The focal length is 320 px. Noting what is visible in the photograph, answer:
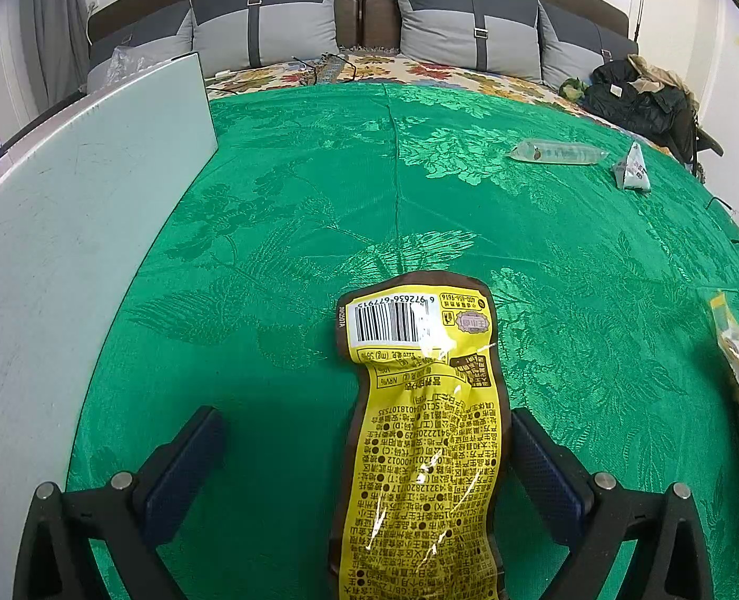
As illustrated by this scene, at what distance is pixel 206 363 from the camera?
12.3cm

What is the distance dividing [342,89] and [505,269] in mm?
357

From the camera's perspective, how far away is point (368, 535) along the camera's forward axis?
7.4 cm

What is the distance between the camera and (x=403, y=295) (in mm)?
121

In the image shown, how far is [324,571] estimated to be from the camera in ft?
0.250

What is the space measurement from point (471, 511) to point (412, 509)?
0.058 ft

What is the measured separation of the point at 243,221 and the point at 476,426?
0.166 m

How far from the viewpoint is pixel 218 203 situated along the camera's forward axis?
0.645 feet

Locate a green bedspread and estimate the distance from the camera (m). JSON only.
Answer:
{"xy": [305, 177], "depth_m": 0.214}

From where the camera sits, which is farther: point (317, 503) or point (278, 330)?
point (278, 330)

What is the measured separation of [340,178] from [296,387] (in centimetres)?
15.1

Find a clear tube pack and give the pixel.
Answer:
(558, 153)

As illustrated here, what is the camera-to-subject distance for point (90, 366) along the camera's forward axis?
112 mm

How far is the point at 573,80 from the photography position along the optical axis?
828mm

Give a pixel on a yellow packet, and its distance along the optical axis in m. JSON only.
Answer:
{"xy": [421, 456], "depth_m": 0.088}

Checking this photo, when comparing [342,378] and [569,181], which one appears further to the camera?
[569,181]

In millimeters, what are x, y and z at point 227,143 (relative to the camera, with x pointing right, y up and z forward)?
(-133, 151, 263)

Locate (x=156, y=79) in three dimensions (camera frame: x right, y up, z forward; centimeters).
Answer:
(-13.5, 14.6, 13.9)

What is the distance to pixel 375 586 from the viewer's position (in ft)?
0.209

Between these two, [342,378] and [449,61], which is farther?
[449,61]
